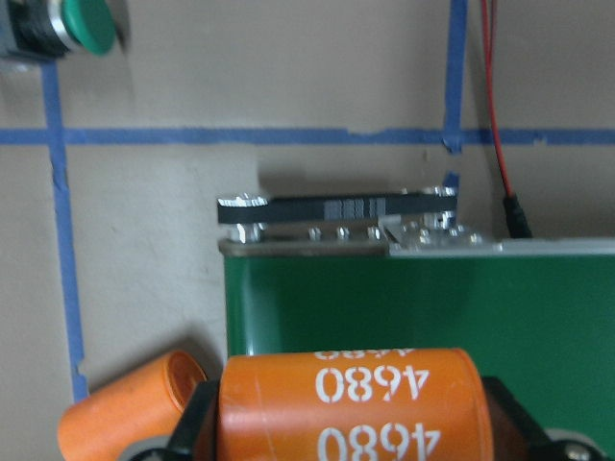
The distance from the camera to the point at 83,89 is 26.5 cm.
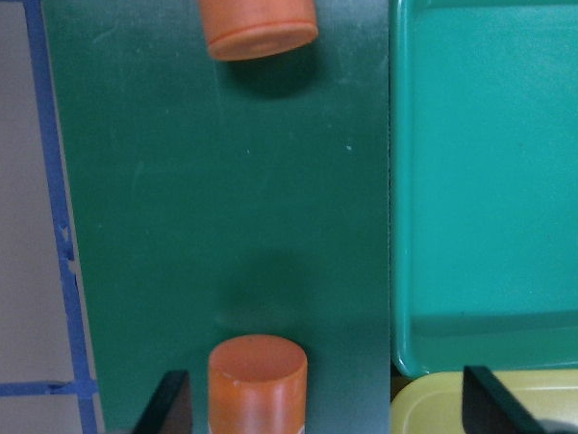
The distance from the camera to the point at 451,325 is 30.3 cm.
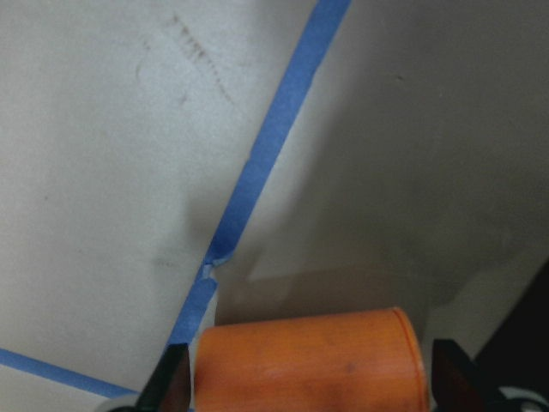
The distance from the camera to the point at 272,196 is 15.3 cm.
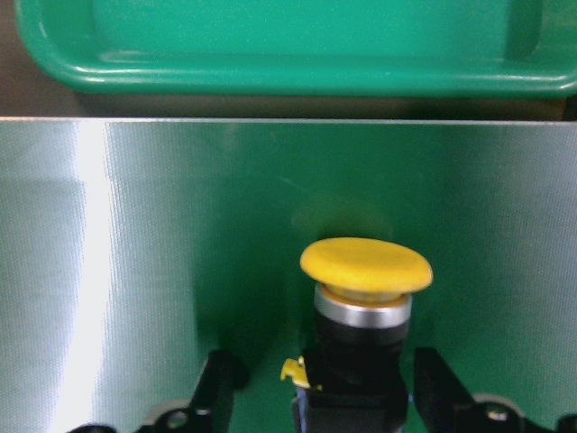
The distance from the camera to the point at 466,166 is 13.7 cm.
